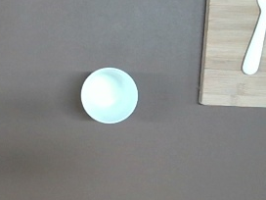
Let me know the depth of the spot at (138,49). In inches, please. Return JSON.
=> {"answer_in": 23.5}
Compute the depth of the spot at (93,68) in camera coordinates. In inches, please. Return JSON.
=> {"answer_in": 23.3}
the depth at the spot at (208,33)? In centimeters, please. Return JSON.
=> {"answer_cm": 59.5}
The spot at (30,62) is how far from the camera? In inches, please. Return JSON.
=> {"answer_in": 22.7}
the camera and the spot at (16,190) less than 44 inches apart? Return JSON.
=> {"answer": true}
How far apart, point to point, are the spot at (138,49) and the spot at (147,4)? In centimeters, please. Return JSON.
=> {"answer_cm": 6.9}
